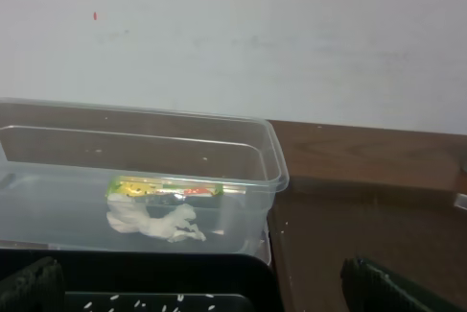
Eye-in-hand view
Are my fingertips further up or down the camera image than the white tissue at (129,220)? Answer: down
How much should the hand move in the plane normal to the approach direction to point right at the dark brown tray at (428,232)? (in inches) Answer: right: 10.4; down: 6.3
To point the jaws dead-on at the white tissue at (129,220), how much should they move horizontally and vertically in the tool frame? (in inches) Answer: left: 2.6; down: 3.9
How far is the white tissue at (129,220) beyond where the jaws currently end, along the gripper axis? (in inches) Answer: 6.4
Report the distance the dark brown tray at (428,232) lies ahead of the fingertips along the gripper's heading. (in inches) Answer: 8.6
